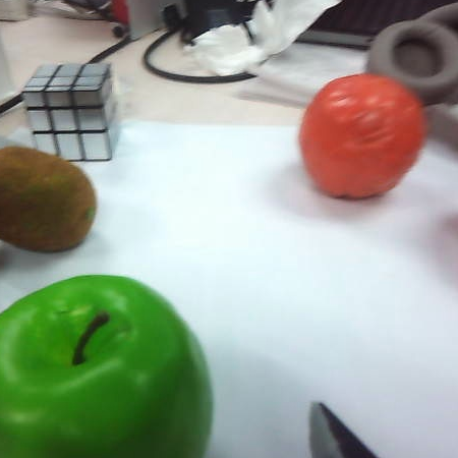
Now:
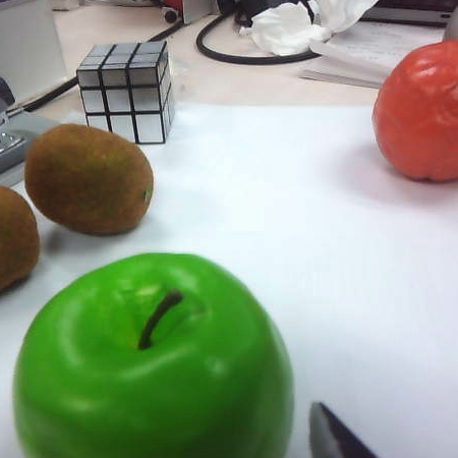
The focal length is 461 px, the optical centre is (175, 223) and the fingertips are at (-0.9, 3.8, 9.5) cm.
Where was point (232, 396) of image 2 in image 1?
[151, 404]
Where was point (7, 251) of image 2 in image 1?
out of view
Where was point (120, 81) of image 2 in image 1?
[65, 102]
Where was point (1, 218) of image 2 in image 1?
out of view
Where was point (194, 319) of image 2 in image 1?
[121, 336]
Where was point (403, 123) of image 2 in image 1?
[322, 148]
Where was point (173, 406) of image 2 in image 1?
[99, 415]
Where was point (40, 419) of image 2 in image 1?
out of view
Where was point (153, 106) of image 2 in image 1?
[97, 126]
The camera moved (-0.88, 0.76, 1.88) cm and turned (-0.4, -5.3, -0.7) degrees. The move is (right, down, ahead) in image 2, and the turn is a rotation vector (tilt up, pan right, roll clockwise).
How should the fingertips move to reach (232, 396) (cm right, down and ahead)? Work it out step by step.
Same point in image 1: (151, 404)
Lens distortion: small
Corrected for the turn = (151, 404) rotated by (0.4, 5.3, 0.7) degrees = (191, 400)
Parallax in x = 191 - 232 = -41 px
Pixels from centre = 191 - 175 = 16 px
Depth = (focal length * move right - pixels from centre * move ahead) / parallax = (461 * (-0.88) - 16 * 1.88) / (-41) = (-405.68 - 30.08) / (-41) = -435.76 / (-41) = 10.6 cm
Right of the camera = (x - centre x) * depth / focal length = (232 - 175) * 10.6 / 461 = 1.3 cm
Down from the camera = (y - centre y) * depth / focal length = (396 - 223) * 10.6 / 461 = 4.0 cm
From the fingertips = (right, down, depth) - fingertips = (1.3, 4.0, 10.6) - (-0.9, 3.8, 9.5) = (2.2, 0.2, 1.1) cm
Would the fingertips close on that exact spot? maybe
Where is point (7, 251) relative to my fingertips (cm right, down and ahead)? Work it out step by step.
Same point in image 1: out of view, so can't triangulate
Depth by eye ~ 21.7 cm
Right of the camera = (x - centre x) * depth / focal length = (7 - 175) * 21.7 / 461 = -7.9 cm
Down from the camera = (y - centre y) * depth / focal length = (251 - 223) * 21.7 / 461 = 1.3 cm
From the fingertips = (right, down, depth) - fingertips = (-7.9, 1.3, 21.7) - (-0.9, 3.8, 9.5) = (-7.0, -2.5, 12.2) cm
Would the fingertips close on that exact spot? no
